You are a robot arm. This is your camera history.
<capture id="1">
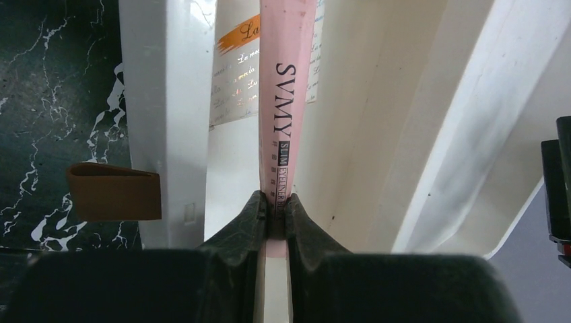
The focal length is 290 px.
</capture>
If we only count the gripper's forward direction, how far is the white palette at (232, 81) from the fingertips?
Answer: 0.044 metres.
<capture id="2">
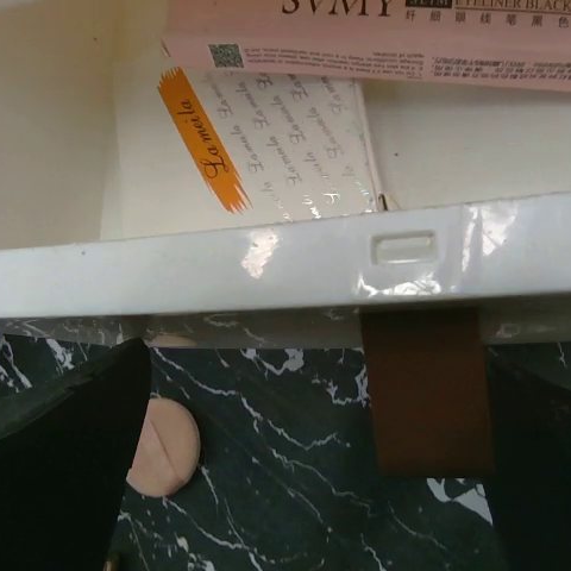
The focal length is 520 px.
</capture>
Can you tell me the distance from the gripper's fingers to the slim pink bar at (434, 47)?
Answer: 0.101 metres.
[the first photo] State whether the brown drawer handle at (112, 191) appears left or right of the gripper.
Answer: Left.
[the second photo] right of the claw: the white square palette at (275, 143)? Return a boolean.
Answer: False
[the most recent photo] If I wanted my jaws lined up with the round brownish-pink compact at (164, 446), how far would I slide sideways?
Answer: Left by 0.089 metres.
